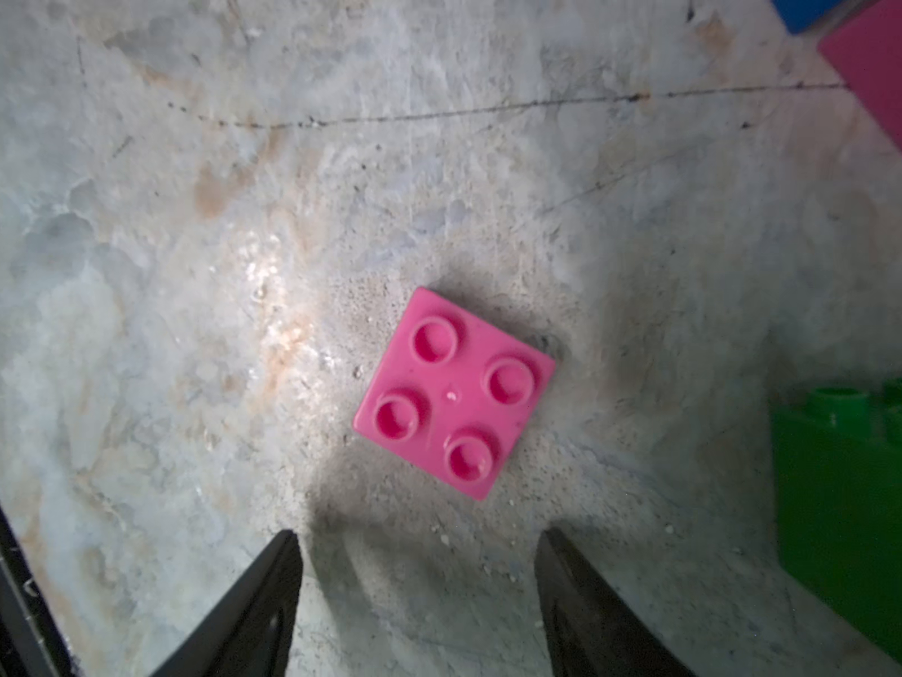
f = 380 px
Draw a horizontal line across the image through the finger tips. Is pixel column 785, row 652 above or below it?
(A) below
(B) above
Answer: (A)
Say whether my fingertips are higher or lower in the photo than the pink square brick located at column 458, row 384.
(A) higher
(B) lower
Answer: (B)
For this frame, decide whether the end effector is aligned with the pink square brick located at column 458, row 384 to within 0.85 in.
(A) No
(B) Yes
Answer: (A)
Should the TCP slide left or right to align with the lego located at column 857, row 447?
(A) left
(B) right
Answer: (B)
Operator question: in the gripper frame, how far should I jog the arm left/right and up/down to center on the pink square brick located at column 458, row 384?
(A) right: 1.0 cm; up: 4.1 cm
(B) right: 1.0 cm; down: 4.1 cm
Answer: (A)
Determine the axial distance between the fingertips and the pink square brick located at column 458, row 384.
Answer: 0.8 cm.
